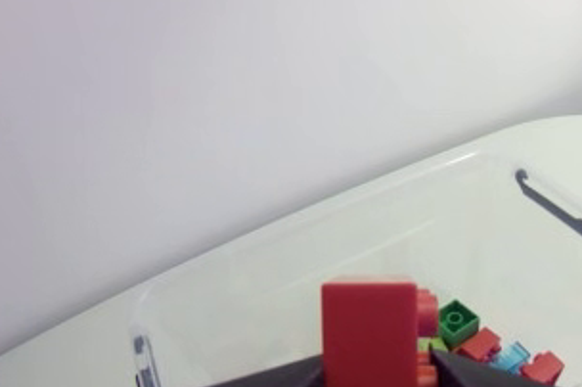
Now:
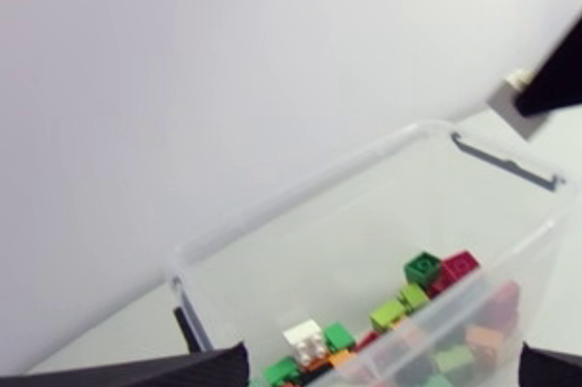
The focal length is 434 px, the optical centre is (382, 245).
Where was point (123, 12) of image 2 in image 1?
out of view
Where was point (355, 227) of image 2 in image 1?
[378, 269]
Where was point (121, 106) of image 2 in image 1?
[112, 74]
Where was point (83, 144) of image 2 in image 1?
[64, 116]
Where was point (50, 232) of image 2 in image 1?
[22, 213]
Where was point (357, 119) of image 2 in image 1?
[390, 115]
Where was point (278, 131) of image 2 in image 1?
[297, 119]
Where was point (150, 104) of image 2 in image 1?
[147, 74]
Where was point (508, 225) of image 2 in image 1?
[565, 294]
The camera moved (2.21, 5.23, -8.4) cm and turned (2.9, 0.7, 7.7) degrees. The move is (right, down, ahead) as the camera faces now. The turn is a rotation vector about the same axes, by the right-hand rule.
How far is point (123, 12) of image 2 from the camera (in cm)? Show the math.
Same point in image 1: out of view, so can't triangulate
Depth: about 38.2 cm
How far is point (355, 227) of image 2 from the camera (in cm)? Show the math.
Same point in image 1: (378, 269)
Lens distortion: small
With the camera's turn undone = (378, 269) rotated by (-2.9, -0.7, -7.7) degrees = (377, 292)
Parallax in y = 292 - 227 = 65 px
Pixels from centre = 292 - 245 = 47 px
Depth = (focal length * move down - pixels from centre * move ahead) / parallax = (434 * 5.23 - 47 * (-8.4)) / 65 = (2269.82 - (-394.8)) / 65 = 2664.62 / 65 = 41.0 cm
